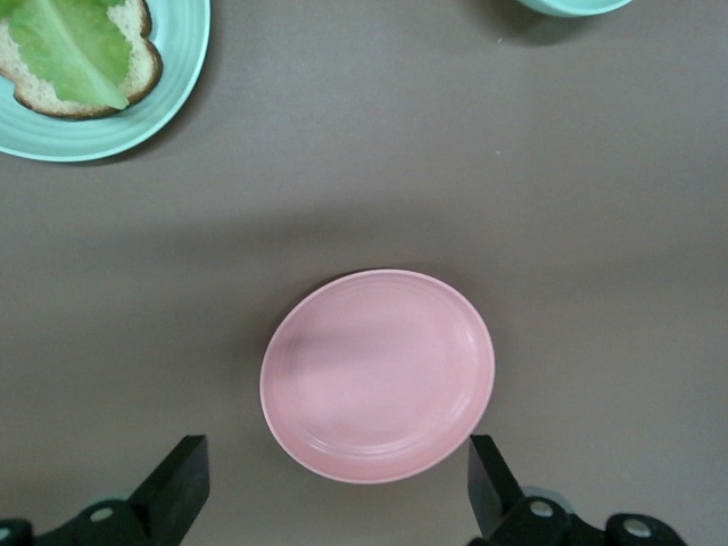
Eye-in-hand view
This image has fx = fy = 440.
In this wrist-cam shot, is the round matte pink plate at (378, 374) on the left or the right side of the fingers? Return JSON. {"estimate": "right"}
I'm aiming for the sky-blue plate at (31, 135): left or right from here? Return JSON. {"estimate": "left"}
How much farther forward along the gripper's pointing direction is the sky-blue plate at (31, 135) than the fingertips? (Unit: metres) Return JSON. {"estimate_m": 0.138}
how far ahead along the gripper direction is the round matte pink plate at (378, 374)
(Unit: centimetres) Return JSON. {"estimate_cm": 22.6}
